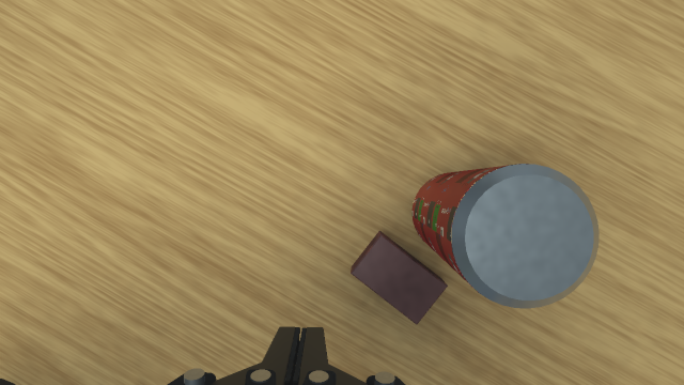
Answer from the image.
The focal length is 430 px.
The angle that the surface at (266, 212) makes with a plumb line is 90°.
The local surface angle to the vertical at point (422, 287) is 90°.
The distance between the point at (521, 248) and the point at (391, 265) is 5in.
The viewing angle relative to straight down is 3°.
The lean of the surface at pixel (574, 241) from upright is 90°.
